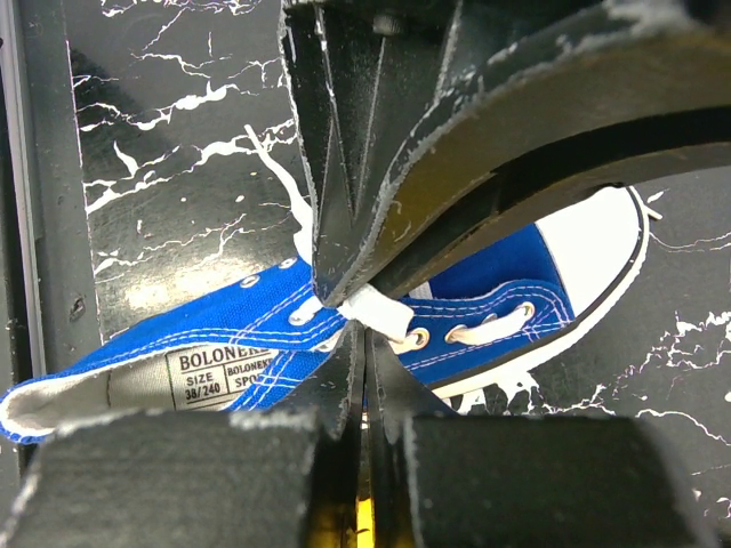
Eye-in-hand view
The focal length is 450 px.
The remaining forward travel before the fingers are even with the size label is 14 millimeters.
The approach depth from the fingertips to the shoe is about 37 millimeters.
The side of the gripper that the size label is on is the left.
